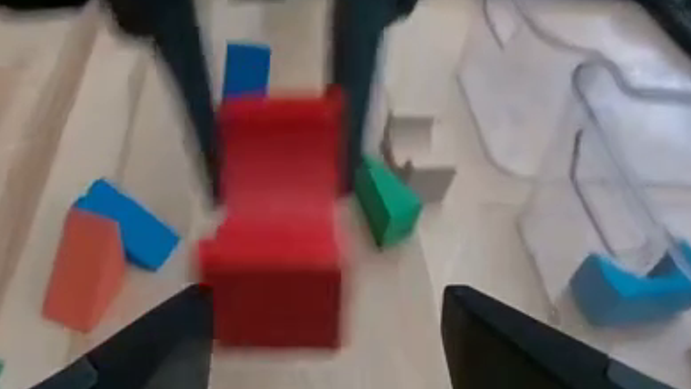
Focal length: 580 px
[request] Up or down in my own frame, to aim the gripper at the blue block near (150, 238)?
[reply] Down
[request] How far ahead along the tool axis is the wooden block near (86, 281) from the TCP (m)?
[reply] Roughly 0.166 meters
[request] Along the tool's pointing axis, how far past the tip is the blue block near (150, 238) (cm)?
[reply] Roughly 20.6 centimeters
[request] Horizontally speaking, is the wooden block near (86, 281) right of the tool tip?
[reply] No
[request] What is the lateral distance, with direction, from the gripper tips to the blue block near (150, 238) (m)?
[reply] Left: 0.082 meters
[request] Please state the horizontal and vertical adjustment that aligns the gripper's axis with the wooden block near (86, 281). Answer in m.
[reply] Left: 0.107 meters and down: 0.084 meters
